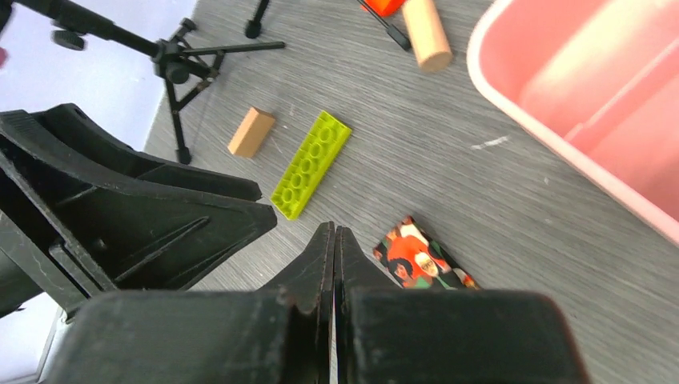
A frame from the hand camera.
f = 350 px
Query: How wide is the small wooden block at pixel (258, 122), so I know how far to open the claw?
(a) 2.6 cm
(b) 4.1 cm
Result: (a) 2.6 cm
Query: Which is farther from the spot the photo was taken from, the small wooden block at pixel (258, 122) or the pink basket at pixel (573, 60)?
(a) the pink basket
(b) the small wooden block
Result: (b) the small wooden block
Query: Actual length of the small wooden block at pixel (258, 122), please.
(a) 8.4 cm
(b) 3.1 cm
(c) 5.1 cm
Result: (c) 5.1 cm
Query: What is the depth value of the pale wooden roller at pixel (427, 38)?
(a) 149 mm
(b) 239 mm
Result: (b) 239 mm
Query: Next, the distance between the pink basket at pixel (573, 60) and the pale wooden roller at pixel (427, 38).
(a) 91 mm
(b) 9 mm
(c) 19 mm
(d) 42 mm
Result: (a) 91 mm
